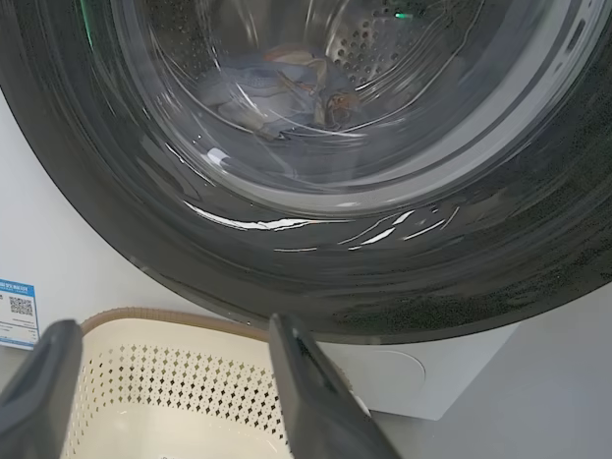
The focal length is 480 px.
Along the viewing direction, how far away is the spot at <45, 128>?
Somewhere near 0.331 m.
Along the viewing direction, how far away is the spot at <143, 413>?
Somewhere near 0.520 m.
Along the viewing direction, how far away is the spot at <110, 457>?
Somewhere near 0.467 m.
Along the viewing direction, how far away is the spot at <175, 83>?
Somewhere near 0.364 m.
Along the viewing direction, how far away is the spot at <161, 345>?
Somewhere near 0.496 m.
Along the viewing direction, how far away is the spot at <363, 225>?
Somewhere near 0.400 m.
